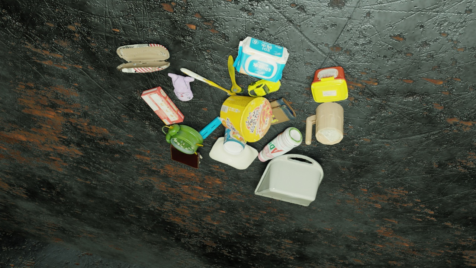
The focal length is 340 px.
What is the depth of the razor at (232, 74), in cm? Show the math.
Edges: (228, 56), (239, 92)
Actual span across the line of sight ≈ 11.2 cm
Span in the image = √((239 - 228)² + (92 - 56)²) = 38 px
Distance from the camera = focal length × actual span / span in the image = 340 × 11.2 / 38 = 100.2 cm
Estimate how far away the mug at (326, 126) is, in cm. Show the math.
Edges: (326, 102), (326, 144)
Actual span across the line of sight ≈ 12.9 cm
Span in the image = 144 - 102 = 42 px
Distance from the camera = focal length × actual span / span in the image = 340 × 12.9 / 42 = 104.4 cm
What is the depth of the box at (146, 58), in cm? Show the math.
Edges: (116, 67), (169, 64)
Actual span across the line of sight ≈ 15.4 cm
Span in the image = √((169 - 116)² + (67 - 64)²) = 53 px
Distance from the camera = focal length × actual span / span in the image = 340 × 15.4 / 53 = 98.8 cm
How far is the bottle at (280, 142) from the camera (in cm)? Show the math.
Edges: (258, 157), (300, 132)
Actual span across the line of sight ≈ 17.3 cm
Span in the image = √((300 - 258)² + (157 - 132)²) = 49 px
Distance from the camera = focal length × actual span / span in the image = 340 × 17.3 / 49 = 120.0 cm
